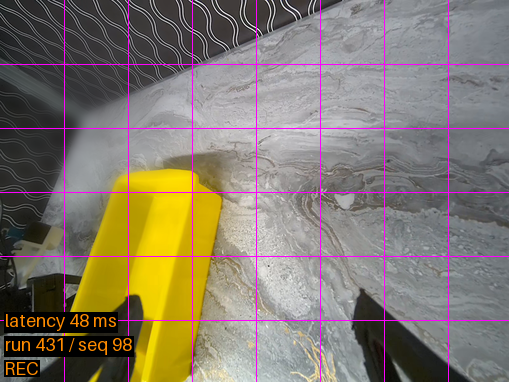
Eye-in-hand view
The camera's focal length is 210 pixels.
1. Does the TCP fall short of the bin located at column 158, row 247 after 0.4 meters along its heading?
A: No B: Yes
A: No
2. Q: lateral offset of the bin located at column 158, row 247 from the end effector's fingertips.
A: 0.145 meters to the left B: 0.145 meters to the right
A: 0.145 meters to the left
